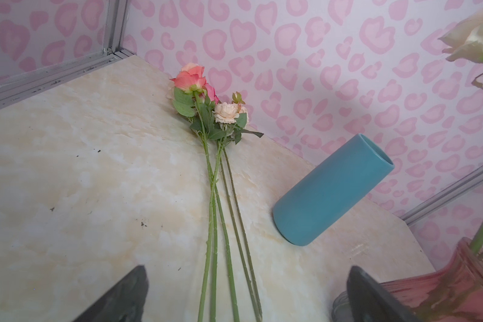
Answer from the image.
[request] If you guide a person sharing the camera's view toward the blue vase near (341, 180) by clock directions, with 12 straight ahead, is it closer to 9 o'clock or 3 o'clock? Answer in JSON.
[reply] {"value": "3 o'clock"}
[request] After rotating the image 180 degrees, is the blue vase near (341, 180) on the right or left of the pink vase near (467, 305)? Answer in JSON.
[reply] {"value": "right"}
